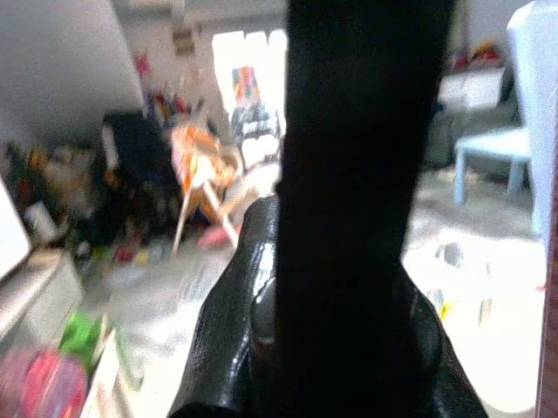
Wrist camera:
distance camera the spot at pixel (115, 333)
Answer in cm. Close to 93 cm.
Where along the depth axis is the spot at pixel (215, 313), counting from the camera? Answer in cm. Roughly 6 cm from the viewpoint.
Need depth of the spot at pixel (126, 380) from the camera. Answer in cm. About 94 cm from the camera.
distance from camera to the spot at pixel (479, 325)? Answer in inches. The depth is 46 in.
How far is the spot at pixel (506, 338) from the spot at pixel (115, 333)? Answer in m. Best guess: 1.15 m.
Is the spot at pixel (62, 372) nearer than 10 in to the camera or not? No
